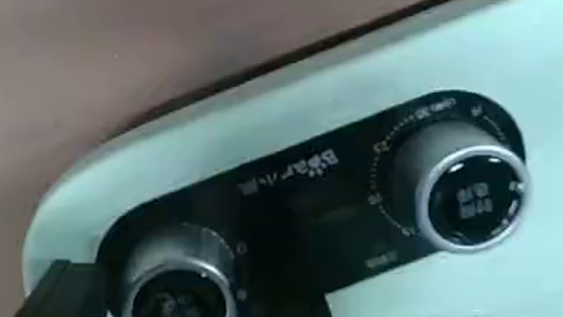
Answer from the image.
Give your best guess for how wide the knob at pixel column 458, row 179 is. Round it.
4cm.

